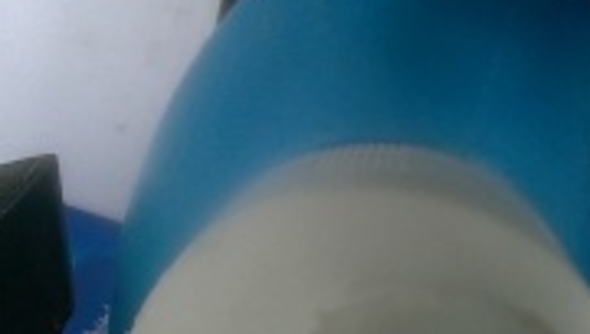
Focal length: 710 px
From the lens, the spot at pixel (116, 191) is about 15.5 inches away.
The distance between the camera and the spot at pixel (129, 168) comes out to 15.3 inches.
The distance between the lens and the spot at pixel (57, 86) is 15.0 inches.
The vector from the spot at pixel (149, 96) to the spot at pixel (109, 90) has a length of 0.8 inches.
In the real scene, the spot at pixel (129, 168) and the spot at pixel (116, 191) are separated by 0.6 inches, point to point.
